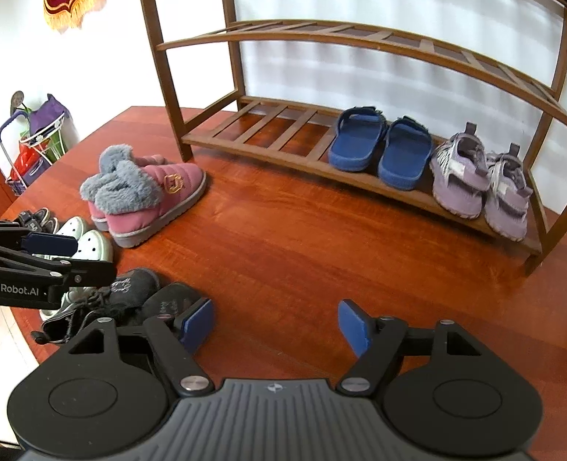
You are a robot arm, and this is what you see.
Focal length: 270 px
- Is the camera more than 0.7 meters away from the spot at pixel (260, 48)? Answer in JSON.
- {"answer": false}
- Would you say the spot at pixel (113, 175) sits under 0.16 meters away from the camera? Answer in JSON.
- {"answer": false}
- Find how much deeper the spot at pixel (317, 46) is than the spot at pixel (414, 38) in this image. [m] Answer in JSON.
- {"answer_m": 0.119}
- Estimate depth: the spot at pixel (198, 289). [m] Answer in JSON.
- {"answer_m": 0.336}
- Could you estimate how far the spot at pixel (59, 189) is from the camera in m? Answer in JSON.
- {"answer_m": 0.529}
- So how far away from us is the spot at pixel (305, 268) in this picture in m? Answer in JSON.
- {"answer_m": 0.351}
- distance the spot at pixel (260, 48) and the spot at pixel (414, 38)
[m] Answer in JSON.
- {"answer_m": 0.333}
